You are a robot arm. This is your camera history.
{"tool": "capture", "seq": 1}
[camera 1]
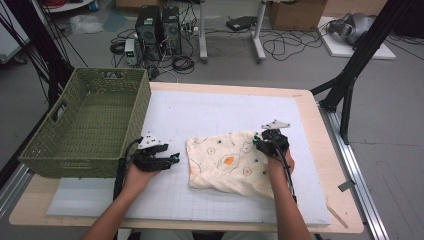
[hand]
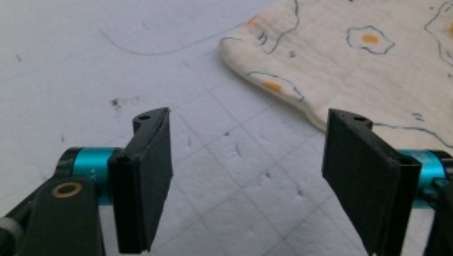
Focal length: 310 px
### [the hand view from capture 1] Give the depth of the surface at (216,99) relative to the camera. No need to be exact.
around 0.15 m

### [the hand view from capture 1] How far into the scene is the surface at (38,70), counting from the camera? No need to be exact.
around 0.15 m

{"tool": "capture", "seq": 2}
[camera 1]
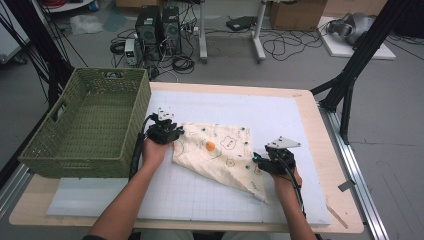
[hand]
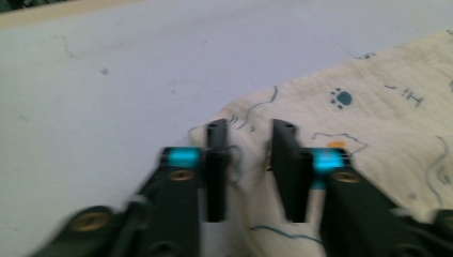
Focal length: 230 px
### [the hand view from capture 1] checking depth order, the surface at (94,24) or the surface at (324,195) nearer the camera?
the surface at (324,195)

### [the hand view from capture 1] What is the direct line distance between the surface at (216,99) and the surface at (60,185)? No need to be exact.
around 0.09 m

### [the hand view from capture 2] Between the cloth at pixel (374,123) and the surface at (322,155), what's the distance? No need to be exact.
around 0.11 m

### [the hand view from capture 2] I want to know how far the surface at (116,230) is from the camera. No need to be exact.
around 0.05 m

